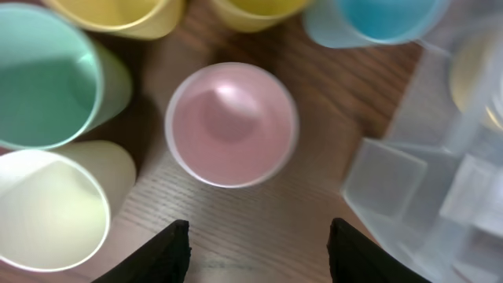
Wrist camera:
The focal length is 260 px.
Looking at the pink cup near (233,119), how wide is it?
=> 80 mm
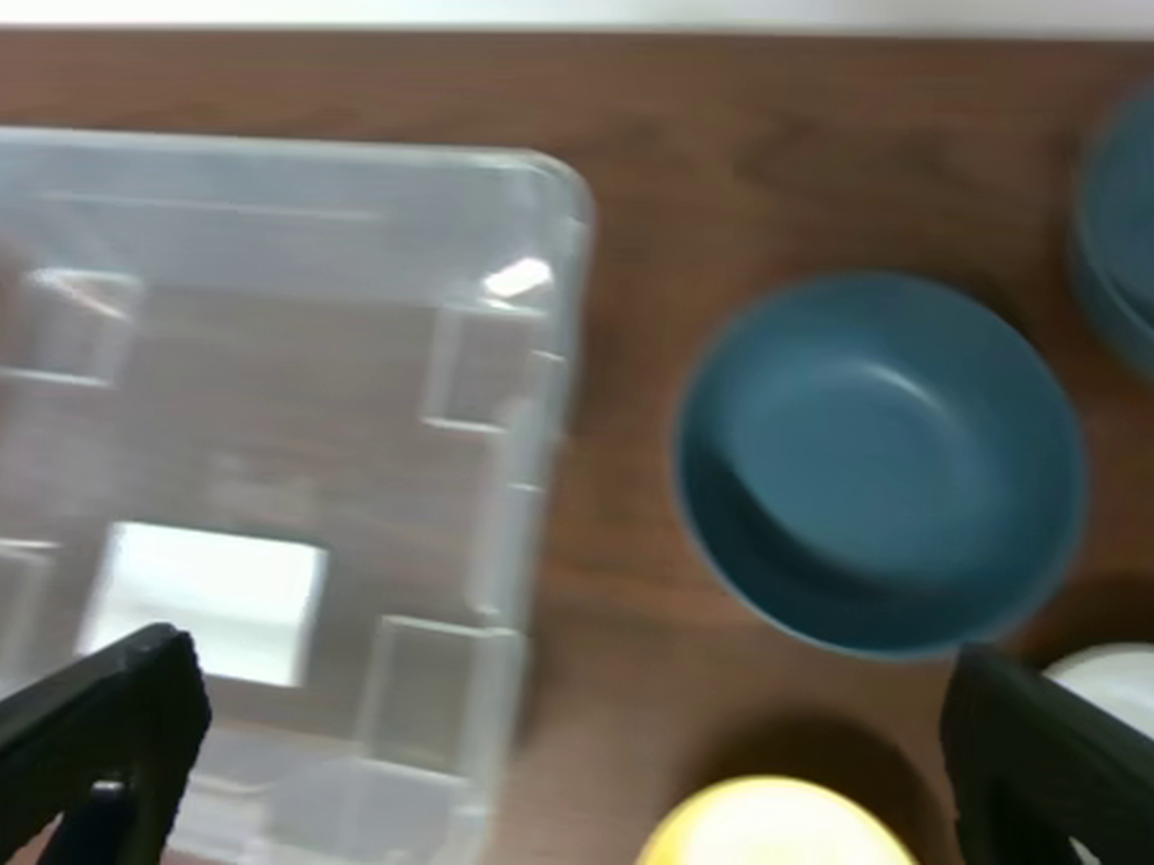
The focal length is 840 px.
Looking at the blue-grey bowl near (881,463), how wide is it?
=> 166 mm
